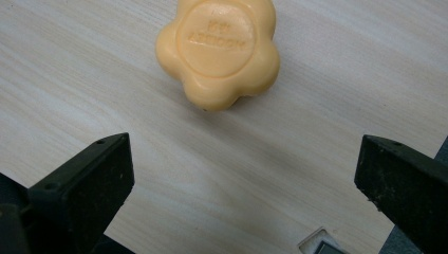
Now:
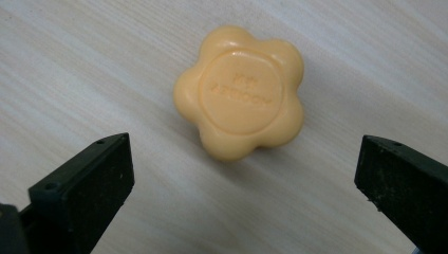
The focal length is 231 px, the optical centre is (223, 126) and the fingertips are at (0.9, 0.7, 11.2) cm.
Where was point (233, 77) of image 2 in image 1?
[208, 25]
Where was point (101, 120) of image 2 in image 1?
[97, 91]
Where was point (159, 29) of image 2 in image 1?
[144, 2]
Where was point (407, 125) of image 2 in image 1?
[391, 70]
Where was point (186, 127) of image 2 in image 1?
[174, 90]
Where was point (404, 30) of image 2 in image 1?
out of view
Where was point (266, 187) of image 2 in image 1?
[256, 143]
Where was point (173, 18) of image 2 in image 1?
out of view
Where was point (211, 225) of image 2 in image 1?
[206, 185]
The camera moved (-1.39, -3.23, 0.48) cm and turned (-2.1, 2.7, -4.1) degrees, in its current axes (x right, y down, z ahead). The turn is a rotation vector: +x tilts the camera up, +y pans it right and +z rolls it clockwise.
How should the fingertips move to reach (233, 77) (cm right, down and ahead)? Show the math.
Match in image 1: (208, 25)
Lens distortion: small
With the camera's turn undone = (208, 25) rotated by (2.1, -2.7, 4.1) degrees = (204, 13)
Shift in y = 13 − 77 = -64 px
Pixels from centre = 13 − 126 = -113 px
Depth = (focal length × move down − pixels from centre × move ahead) / shift = (231 × (-3.23) − (-113) × 0.48) / (-64) = (-746.13 − (-54.24)) / (-64) = -691.89 / (-64) = 10.8 cm
Right of the camera = (x − centre x) × depth / focal length = (233 − 223) × 10.8 / 231 = 0.5 cm
Down from the camera = (y − centre y) × depth / focal length = (77 − 126) × 10.8 / 231 = -2.3 cm
From the fingertips = (right, down, depth) − fingertips = (0.5, -2.3, 10.8) − (0.9, 0.7, 11.2) = (-0.4, -3.0, -0.4) cm
Would closing now pinch that exact spot? no
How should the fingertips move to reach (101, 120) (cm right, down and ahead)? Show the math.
Match in image 1: (97, 91)
Lens distortion: small
With the camera's turn undone = (97, 91) rotated by (2.1, -2.7, 4.1) degrees = (85, 72)
Shift in y = 72 − 120 = -48 px
Pixels from centre = 72 − 126 = -54 px
Depth = (focal length × move down − pixels from centre × move ahead) / shift = (231 × (-3.23) − (-54) × 0.48) / (-48) = (-746.13 − (-25.92)) / (-48) = -720.21 / (-48) = 15.0 cm
Right of the camera = (x − centre x) × depth / focal length = (101 − 223) × 15.0 / 231 = -7.9 cm
Down from the camera = (y − centre y) × depth / focal length = (120 − 126) × 15.0 / 231 = -0.4 cm
From the fingertips = (right, down, depth) − fingertips = (-7.9, -0.4, 15.0) − (0.9, 0.7, 11.2) = (-8.8, -1.1, 3.8) cm
Would closing now pinch that exact spot? no
